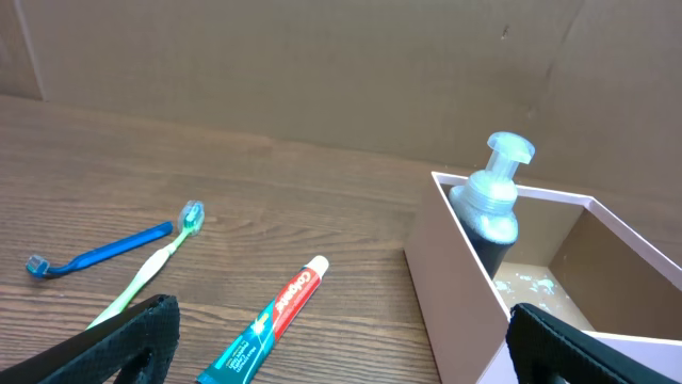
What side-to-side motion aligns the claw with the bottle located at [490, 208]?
Right: 120 millimeters
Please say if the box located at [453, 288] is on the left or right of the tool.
Right
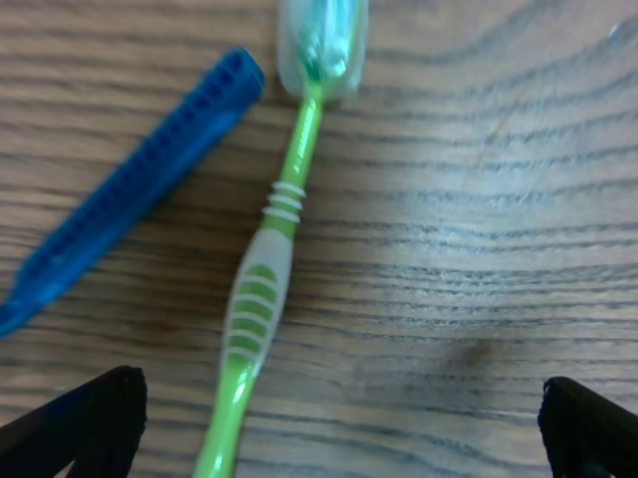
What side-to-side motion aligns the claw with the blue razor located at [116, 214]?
Left: 59 millimeters
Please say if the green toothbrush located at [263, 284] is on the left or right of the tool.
Left
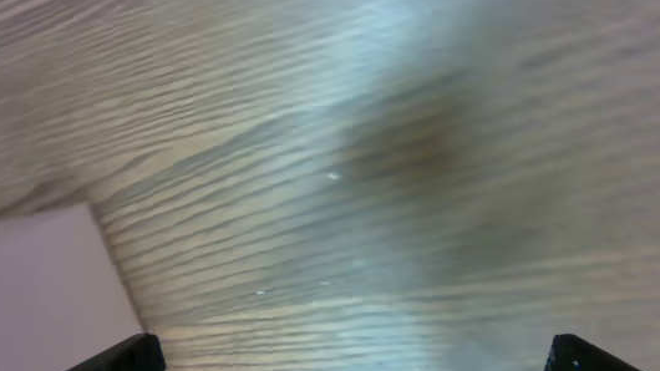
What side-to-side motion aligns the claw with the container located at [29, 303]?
Left: 165 millimeters
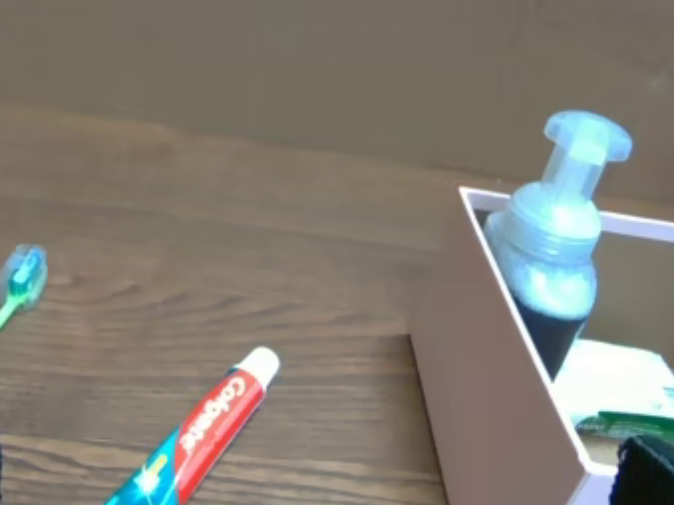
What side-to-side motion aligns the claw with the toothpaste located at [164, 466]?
Left: 58 millimeters
